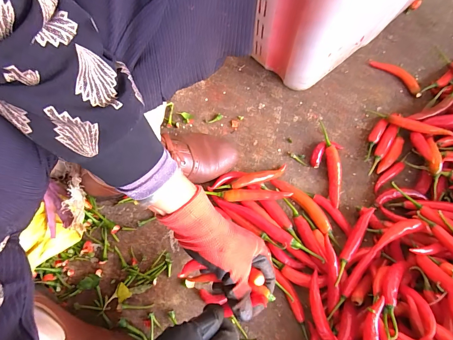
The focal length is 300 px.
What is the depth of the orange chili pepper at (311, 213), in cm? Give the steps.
Edge pixels: (272, 180), (337, 244)
Real size ≈ 14.7 cm
Size in pixels = √((337 - 272)² + (244 - 180)²) = 91 px
Distance = focal length × real size / size in pixels = 300 × 14.7 / 91 = 48.5 cm
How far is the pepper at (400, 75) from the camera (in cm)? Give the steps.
Edge pixels: (369, 60), (420, 95)
Real size ≈ 12.0 cm
Size in pixels = √((420 - 369)² + (95 - 60)²) = 62 px
Distance = focal length × real size / size in pixels = 300 × 12.0 / 62 = 58.1 cm
